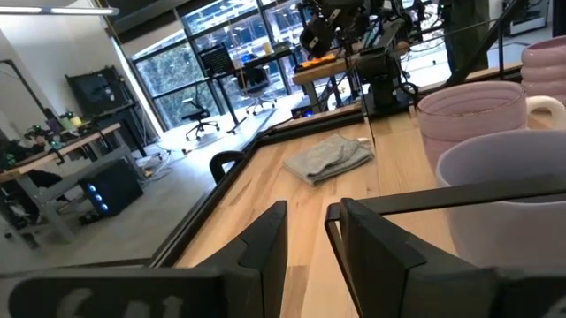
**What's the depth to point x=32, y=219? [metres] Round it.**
roughly 3.44 metres

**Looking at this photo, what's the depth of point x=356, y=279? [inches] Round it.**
roughly 3 inches

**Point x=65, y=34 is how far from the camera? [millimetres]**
roughly 4638 millimetres

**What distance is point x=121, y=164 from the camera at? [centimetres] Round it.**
roughly 364 centimetres

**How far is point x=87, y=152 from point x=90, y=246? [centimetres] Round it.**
roughly 140 centimetres

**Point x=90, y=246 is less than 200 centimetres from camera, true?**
no

